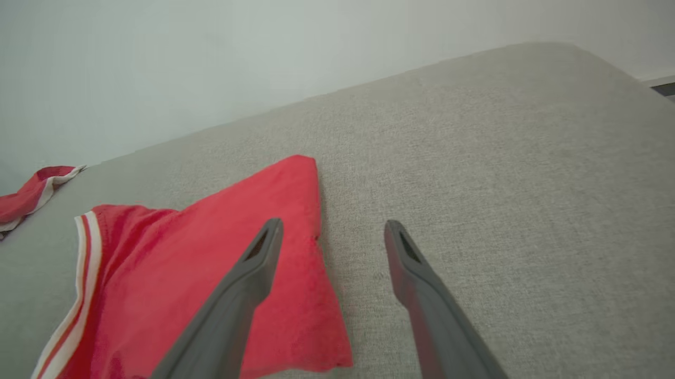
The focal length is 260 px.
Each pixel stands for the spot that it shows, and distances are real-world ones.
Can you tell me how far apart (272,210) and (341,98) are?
0.743 ft

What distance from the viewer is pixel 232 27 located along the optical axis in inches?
21.72

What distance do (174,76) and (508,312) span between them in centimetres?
78.2

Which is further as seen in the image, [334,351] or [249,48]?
[249,48]

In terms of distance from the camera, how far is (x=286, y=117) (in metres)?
0.370

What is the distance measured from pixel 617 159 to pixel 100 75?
38.11 inches

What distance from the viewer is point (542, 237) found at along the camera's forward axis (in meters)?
0.164

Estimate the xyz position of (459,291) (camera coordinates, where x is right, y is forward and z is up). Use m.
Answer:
(0.077, 0.158, -0.064)

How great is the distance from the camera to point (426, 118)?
0.895ft

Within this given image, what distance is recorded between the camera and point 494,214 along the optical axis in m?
0.183

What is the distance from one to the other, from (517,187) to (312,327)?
0.175m

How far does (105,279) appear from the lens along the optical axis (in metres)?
0.196

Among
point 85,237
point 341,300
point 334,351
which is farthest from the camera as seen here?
point 85,237

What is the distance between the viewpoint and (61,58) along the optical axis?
23.69 inches

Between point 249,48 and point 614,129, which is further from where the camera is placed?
point 249,48

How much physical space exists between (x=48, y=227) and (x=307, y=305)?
0.466 m

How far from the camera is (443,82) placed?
31.8cm

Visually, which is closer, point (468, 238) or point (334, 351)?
point (334, 351)

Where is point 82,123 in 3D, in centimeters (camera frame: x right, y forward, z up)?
(-76.8, 75.4, 19.5)

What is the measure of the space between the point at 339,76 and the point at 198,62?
0.338m

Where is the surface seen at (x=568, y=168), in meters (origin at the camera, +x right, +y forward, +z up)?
(0.178, 0.191, 0.014)

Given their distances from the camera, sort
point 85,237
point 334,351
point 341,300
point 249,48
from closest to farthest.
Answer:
point 334,351 < point 341,300 < point 85,237 < point 249,48

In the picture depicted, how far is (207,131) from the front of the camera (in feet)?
1.448
